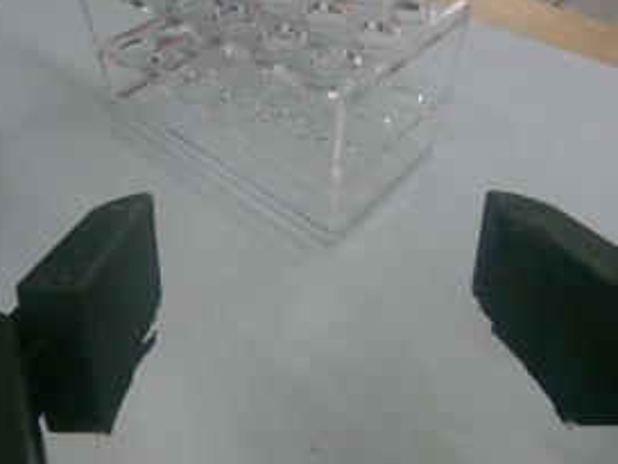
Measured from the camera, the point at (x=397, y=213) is 217 mm away.
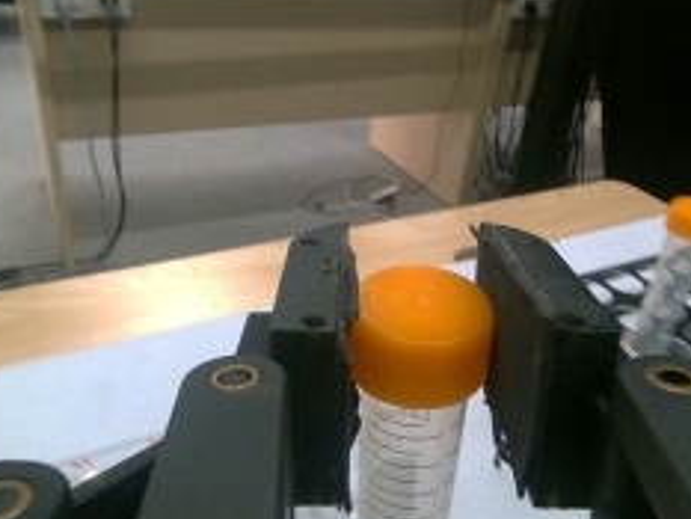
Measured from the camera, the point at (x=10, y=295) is 413 mm away.
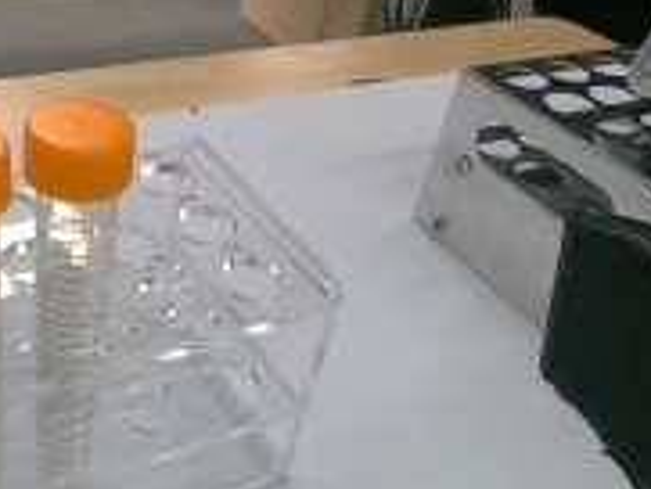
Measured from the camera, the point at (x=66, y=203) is 138 mm away.
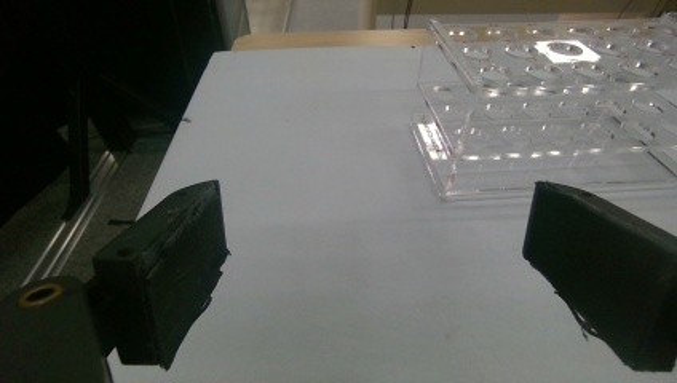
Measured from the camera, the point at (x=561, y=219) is 86 mm away.
